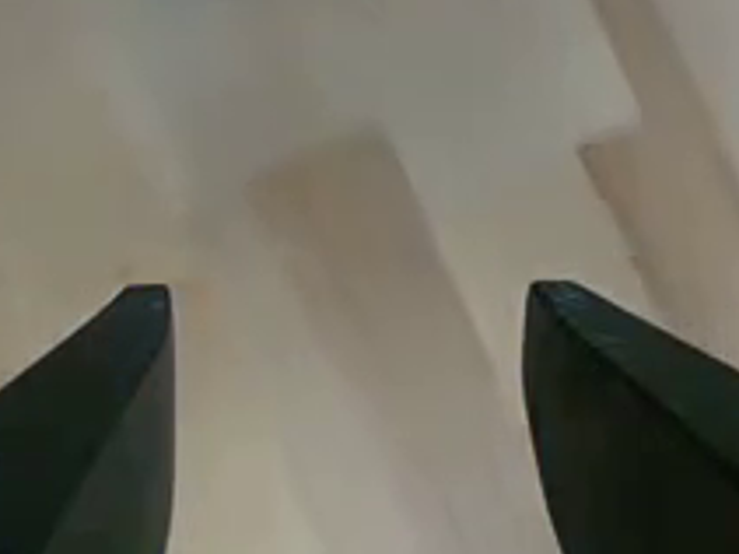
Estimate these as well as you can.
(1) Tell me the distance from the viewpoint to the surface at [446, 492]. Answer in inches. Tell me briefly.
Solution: In camera coordinates, the surface at [446, 492] has a depth of 9 inches.
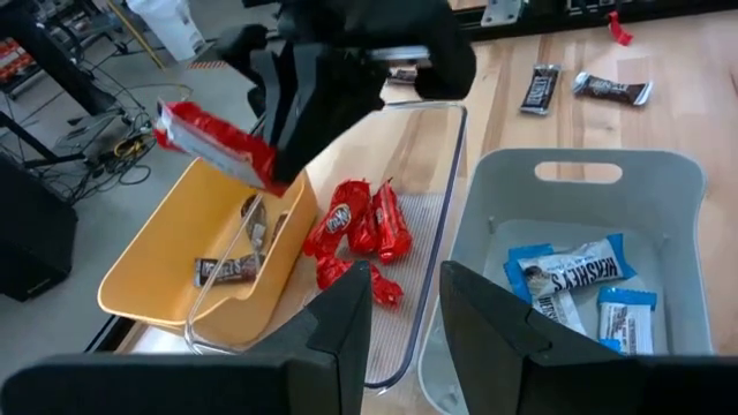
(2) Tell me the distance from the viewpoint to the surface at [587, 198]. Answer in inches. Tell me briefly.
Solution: In camera coordinates, the surface at [587, 198] has a depth of 11 inches.
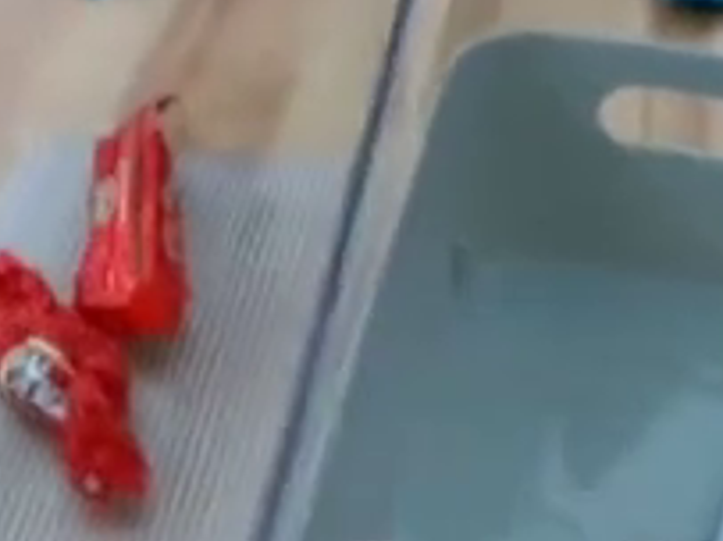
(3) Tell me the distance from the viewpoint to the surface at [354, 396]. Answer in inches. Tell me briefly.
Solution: In camera coordinates, the surface at [354, 396] has a depth of 9 inches.
